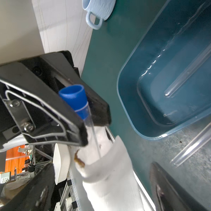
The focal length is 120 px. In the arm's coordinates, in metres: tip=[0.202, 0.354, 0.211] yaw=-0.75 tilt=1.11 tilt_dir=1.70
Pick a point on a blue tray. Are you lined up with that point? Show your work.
Blue tray: pixel (128, 76)
Spot straight below the gripper: (201, 146)
Offset right in the image: about -0.111 m
Offset up in the image: about 0.136 m
Image right, in the arm's axes = (cos(yaw), sin(yaw)) = (cos(-0.75), sin(-0.75)) = (0.732, -0.682)
Image up, in the arm's axes = (-sin(yaw), cos(yaw)) = (0.682, 0.732)
Move = offset right * image right + offset up * image up = -0.111 * (0.732, -0.682) + 0.136 * (0.682, 0.732) = (0.012, 0.175) m
Goal = tip + move = (0.202, 0.354) + (0.012, 0.175) = (0.214, 0.529) m
Distance to move = sqrt(0.012^2 + 0.175^2) = 0.175 m
Lined up (within 0.02 m)? 0.175 >= 0.02, so no
